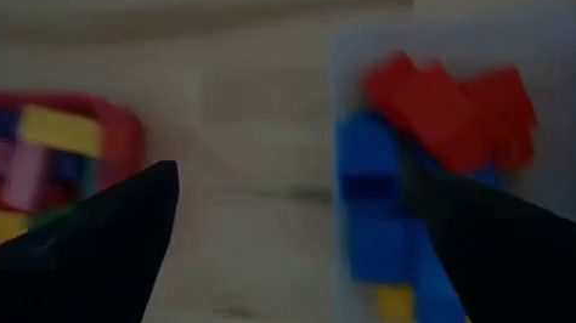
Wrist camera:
In a left-right flipped copy of this image, is the gripper to the right or left of the yellow block at (65, 131)?
A. left B. right
Answer: A
If you stood facing the lens, would the blue block at (378, 250) be on your right compared to the yellow block at (65, 131)?
A. yes B. no
Answer: B
Sweeping left in the camera image, does the gripper travel away from or toward the blue block at (378, 250)?
A. toward B. away from
Answer: B
When packing items in order from the camera's right side to its left side, would the gripper be packed before the blue cube at (367, 163)?
A. yes B. no
Answer: B
If a hook dragged the red block at (384, 80) horizontally until it reached the nearer side edge of the picture, would it move left or right?
A. left B. right
Answer: B
